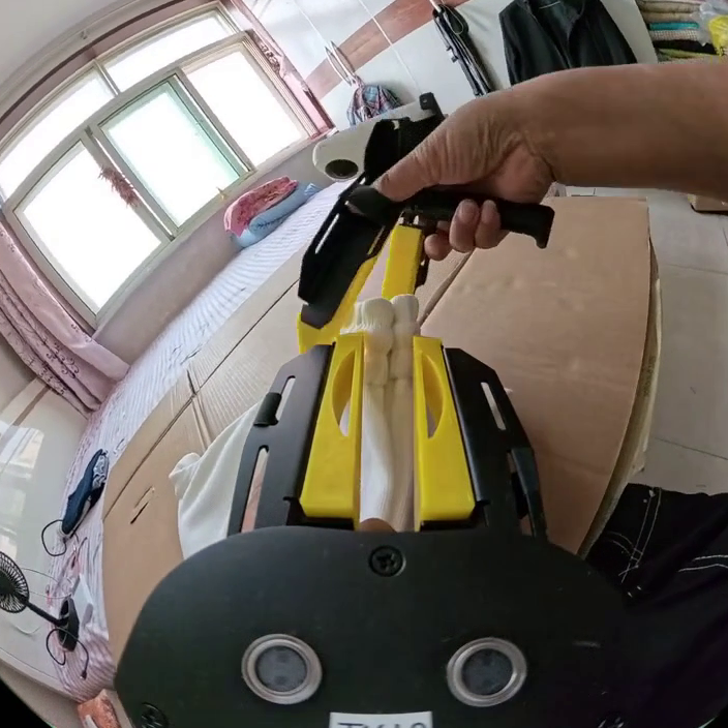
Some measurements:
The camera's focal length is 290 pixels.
nearest pick (pixel 221,382, pixel 322,90): Pixel 221,382.
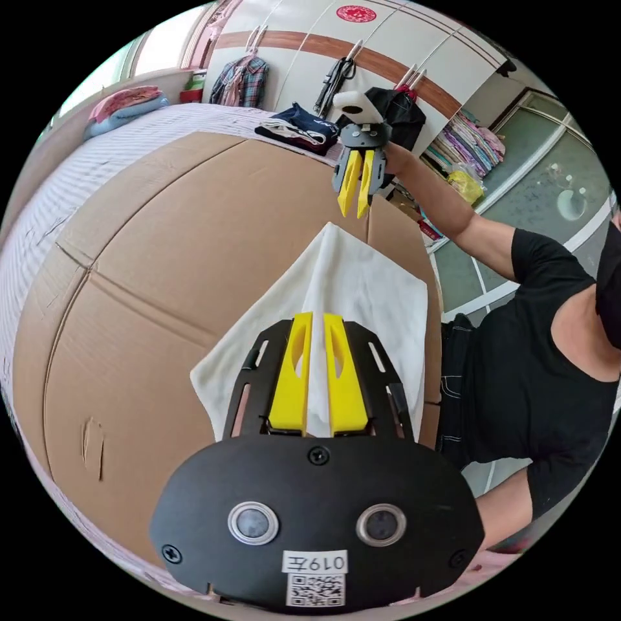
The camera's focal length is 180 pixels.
nearest pick (pixel 263,251, pixel 228,377): Pixel 228,377.
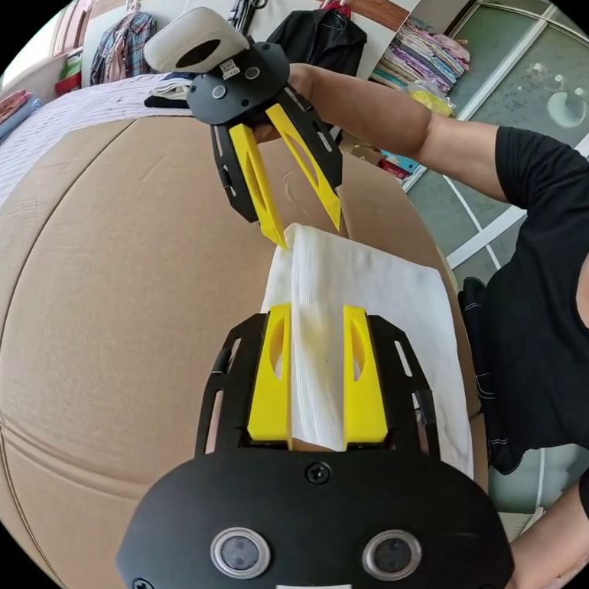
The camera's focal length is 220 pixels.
nearest pick (pixel 236,259, pixel 447,205): Pixel 236,259.
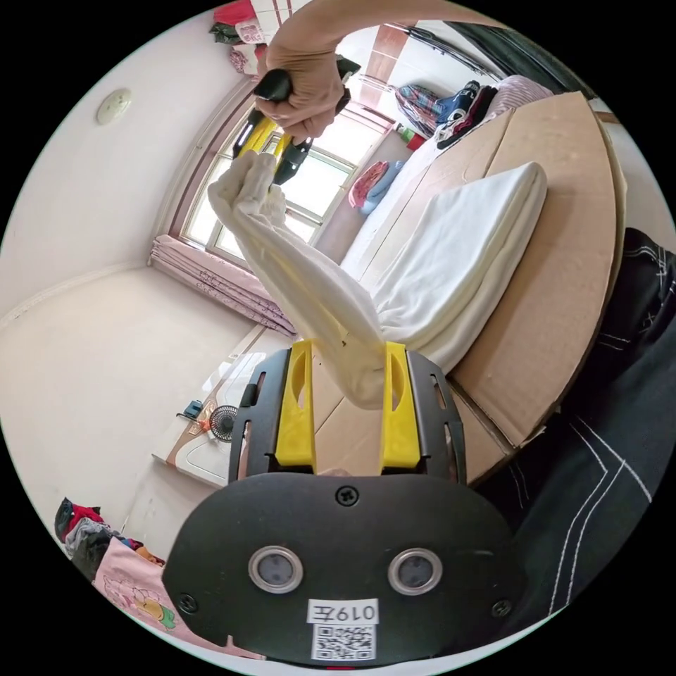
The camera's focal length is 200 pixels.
nearest pick (pixel 196,233, pixel 439,267): Pixel 439,267.
